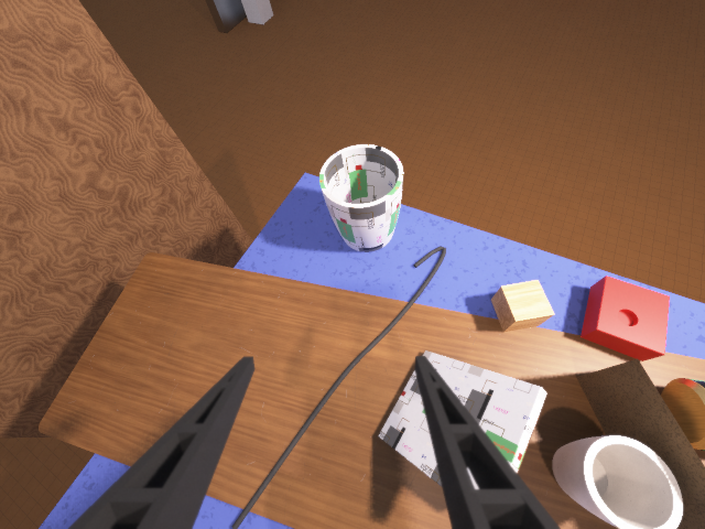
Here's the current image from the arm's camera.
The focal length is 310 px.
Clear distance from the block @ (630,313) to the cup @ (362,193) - 21.7 cm
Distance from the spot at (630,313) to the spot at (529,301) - 9.5 cm
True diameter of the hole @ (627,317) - 1.7 cm
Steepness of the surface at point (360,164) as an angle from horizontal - 88 degrees
